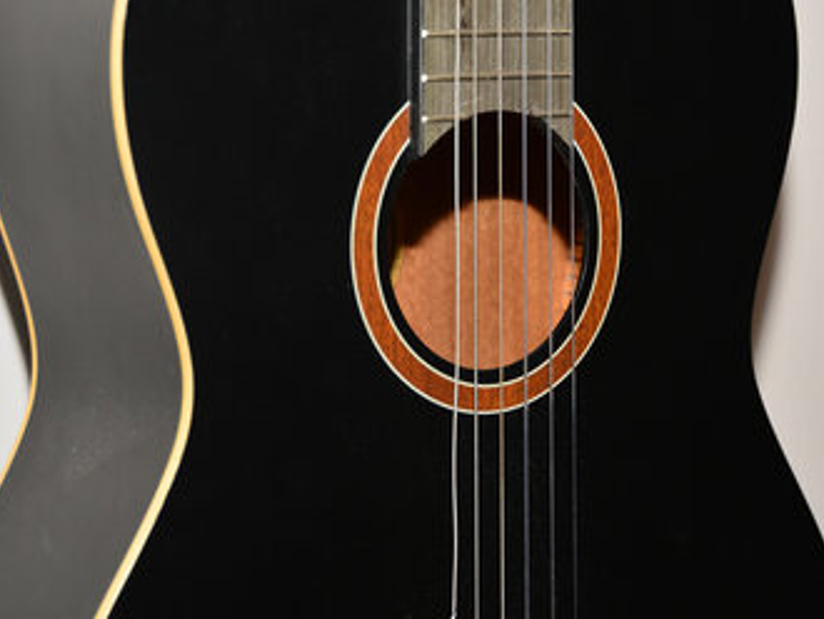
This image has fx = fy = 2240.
- camera-to-fret wire at x=498, y=76 distance: 86.7 centimeters.
- the fret wire at x=498, y=76 span: 5.7 centimeters.
